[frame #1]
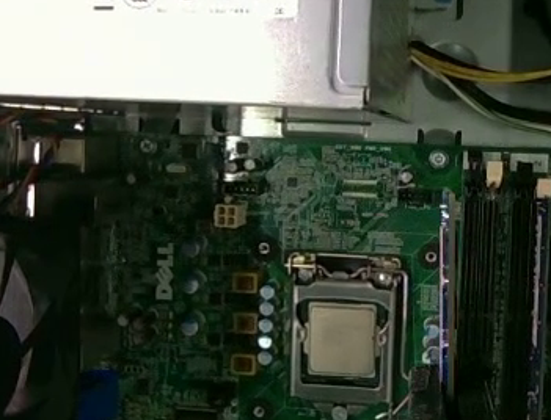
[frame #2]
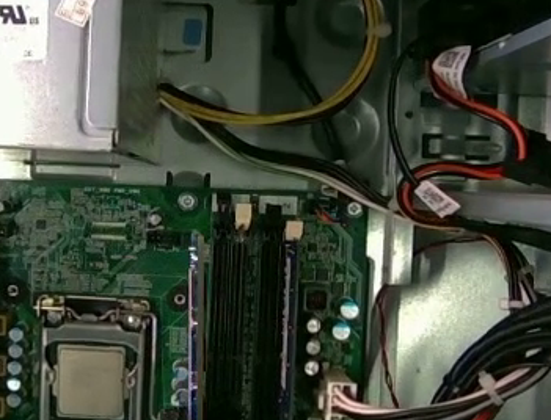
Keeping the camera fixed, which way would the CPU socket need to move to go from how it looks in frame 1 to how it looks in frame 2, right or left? left
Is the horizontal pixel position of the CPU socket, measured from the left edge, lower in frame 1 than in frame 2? no
